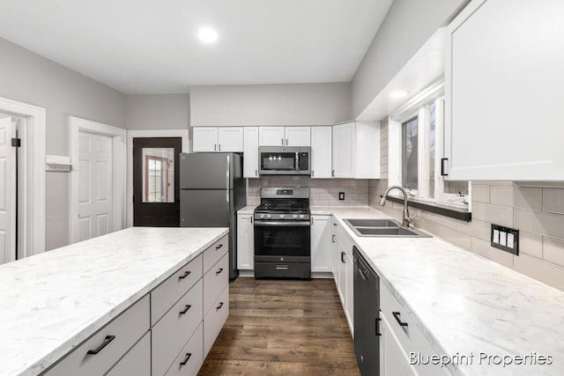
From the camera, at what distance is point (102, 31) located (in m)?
2.42

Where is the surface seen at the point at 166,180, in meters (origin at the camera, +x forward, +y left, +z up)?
(4.18, 1.81, 0.11)

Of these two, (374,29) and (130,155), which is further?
(130,155)

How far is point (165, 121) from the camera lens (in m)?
4.19

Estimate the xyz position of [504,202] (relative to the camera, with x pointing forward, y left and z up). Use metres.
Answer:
(1.29, -1.08, -0.07)

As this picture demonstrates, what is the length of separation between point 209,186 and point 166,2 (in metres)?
1.94

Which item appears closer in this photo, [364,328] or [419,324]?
[419,324]

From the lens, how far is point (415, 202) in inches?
89.5

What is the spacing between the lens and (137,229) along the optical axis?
219 centimetres

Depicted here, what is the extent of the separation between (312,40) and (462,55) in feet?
5.84

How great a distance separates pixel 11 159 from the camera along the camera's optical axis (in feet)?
9.00

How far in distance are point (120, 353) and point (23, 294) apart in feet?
1.38

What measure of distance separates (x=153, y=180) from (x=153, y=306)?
3.41 meters

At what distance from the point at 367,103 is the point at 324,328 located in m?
2.21

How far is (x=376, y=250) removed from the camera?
5.13 feet

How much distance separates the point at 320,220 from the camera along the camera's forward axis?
3.42m

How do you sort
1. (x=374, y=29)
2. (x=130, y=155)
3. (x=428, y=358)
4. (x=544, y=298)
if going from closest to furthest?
1. (x=428, y=358)
2. (x=544, y=298)
3. (x=374, y=29)
4. (x=130, y=155)

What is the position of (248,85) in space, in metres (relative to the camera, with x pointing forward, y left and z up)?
(3.79, 0.48, 1.45)

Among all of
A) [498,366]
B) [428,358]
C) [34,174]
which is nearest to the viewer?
[498,366]

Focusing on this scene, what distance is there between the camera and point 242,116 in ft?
12.4

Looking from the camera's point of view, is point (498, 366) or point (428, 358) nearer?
point (498, 366)

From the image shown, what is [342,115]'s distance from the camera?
3.74 m

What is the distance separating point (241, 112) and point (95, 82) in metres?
2.00
